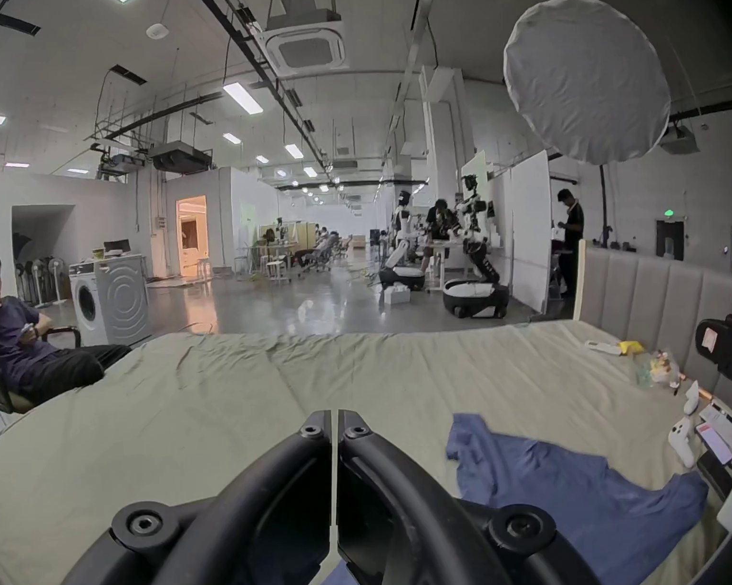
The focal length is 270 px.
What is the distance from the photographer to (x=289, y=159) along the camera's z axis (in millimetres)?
7171

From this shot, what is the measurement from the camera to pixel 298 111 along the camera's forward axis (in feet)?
20.285

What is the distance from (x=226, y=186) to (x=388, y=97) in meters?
4.833

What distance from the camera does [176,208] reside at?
6.068 meters

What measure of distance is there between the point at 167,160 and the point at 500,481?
305.56 inches

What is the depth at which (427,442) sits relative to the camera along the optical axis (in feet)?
1.518

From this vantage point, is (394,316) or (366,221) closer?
(394,316)

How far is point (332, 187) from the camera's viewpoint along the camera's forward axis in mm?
7133

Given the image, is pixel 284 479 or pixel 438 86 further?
pixel 438 86

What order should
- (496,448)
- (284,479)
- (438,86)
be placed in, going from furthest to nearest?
(438,86), (496,448), (284,479)

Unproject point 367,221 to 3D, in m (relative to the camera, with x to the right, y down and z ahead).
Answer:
(0.060, -1.925, 7.241)

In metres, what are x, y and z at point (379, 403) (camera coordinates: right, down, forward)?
(0.035, 0.258, 0.603)

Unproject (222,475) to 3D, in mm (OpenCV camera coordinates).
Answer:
(-233, 313, 346)

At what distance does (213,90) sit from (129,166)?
3.510m

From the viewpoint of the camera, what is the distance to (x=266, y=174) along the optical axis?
282.81 inches

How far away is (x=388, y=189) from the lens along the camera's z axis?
23.388 ft

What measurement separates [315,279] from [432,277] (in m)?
2.394

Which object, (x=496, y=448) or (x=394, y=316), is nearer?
(x=496, y=448)

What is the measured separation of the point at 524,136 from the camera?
19.895 feet

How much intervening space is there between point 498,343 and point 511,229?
3.019 meters

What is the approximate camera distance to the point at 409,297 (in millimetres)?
3810

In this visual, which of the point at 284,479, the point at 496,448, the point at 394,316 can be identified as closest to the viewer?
the point at 284,479

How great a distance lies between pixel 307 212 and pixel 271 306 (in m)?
4.239
